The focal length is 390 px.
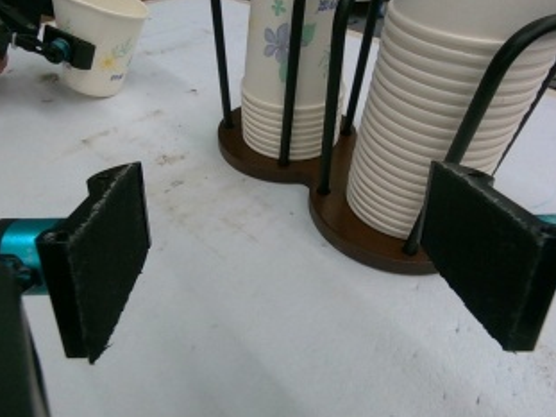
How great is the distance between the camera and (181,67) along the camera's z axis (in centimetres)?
41.5

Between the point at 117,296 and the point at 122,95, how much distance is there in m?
0.32

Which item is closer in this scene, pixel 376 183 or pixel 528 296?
pixel 528 296

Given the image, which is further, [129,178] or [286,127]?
[286,127]

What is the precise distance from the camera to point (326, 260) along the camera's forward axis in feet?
0.72

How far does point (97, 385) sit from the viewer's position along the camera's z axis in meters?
0.16

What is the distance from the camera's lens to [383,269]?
0.701ft

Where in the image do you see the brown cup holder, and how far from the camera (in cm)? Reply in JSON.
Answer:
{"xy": [358, 229], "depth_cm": 22.3}

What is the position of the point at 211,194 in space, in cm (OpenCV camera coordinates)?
(-4.5, -1.0, 25.8)

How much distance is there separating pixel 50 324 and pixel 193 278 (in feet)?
0.24

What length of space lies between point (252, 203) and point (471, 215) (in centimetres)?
17.1

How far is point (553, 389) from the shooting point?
0.563 feet

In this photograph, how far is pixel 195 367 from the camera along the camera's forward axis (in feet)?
0.56

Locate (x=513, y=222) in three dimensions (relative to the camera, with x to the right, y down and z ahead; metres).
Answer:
(0.046, 0.003, 0.079)

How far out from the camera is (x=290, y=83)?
0.23 meters

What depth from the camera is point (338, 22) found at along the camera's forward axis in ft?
0.58

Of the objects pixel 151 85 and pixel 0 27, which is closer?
pixel 0 27

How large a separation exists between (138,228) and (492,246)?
84 mm
